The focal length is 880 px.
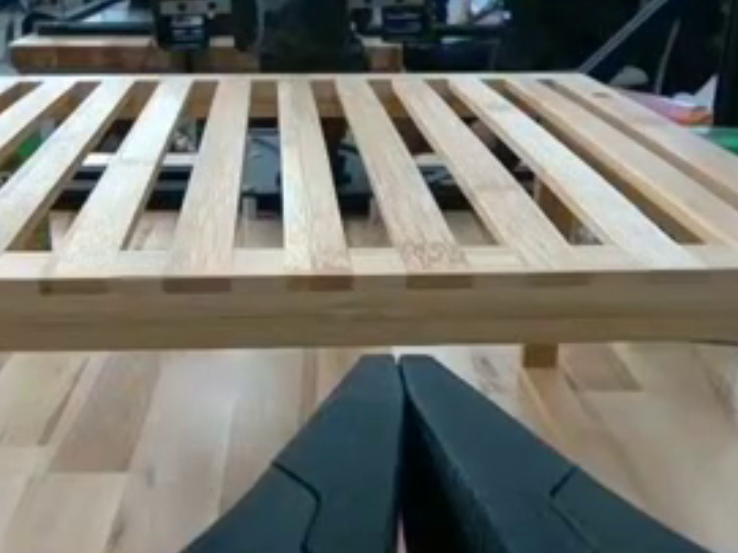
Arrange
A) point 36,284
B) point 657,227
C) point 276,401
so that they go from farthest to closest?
point 276,401, point 657,227, point 36,284

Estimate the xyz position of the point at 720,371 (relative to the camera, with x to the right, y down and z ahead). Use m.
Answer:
(0.202, 0.055, 0.521)

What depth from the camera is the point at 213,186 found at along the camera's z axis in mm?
268

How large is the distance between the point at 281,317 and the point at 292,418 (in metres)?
0.26

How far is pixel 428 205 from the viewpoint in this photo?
255 millimetres

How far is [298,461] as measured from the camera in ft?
0.25

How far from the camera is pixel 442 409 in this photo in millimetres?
88

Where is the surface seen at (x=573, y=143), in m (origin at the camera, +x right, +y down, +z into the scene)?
(0.077, -0.051, 0.338)

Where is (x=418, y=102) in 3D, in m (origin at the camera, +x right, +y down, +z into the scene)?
(0.020, -0.075, 0.376)

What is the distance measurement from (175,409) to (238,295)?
0.28 metres

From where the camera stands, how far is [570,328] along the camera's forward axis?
0.721 feet

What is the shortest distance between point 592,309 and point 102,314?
0.12 m

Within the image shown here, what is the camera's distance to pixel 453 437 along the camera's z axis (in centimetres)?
8.2

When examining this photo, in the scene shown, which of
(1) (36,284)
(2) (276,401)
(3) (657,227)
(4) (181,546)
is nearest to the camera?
(1) (36,284)

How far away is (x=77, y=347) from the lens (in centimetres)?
20.7

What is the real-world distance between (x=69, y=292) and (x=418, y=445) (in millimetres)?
137

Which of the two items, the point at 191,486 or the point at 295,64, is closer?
the point at 191,486

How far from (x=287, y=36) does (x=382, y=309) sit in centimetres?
36.5

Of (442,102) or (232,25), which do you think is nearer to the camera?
(442,102)

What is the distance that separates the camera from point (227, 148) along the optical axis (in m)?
0.30

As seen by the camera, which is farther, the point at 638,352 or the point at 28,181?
the point at 638,352

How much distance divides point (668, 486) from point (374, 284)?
267mm

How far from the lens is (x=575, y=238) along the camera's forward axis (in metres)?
0.26
